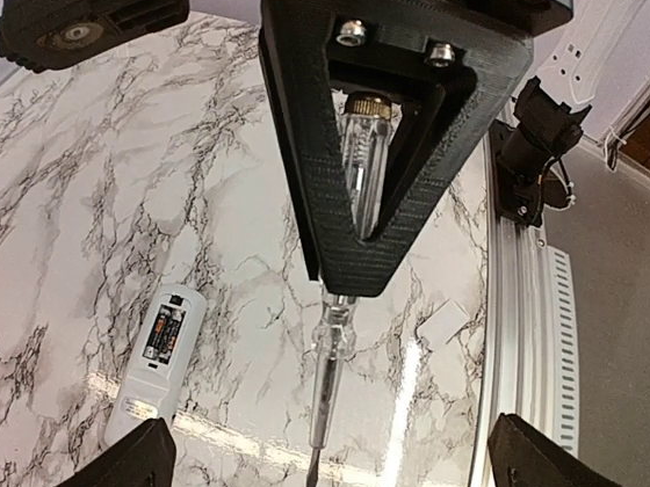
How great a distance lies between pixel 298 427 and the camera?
0.280 metres

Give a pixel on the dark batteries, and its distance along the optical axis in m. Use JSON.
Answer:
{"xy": [165, 332], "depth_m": 0.279}

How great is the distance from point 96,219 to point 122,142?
0.109 metres

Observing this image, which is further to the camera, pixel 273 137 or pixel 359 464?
pixel 273 137

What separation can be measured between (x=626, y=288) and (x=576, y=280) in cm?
11.0

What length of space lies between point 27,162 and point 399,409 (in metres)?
0.465

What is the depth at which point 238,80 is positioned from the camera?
0.488 metres

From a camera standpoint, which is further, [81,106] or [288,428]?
[81,106]

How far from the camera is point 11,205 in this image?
321 millimetres

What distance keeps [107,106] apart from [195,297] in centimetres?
30.0

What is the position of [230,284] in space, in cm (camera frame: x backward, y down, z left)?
(-33.3, 3.6, 8.2)

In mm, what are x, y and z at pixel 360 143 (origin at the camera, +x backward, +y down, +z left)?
(-96, -25, -9)

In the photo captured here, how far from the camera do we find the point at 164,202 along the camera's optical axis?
363mm

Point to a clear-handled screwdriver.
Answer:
(338, 349)

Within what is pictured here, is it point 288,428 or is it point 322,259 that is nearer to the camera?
point 322,259

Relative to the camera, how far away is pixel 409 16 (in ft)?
0.239

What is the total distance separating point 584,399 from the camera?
334 millimetres

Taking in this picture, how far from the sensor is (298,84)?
0.078m

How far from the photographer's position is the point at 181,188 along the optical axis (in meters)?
0.377
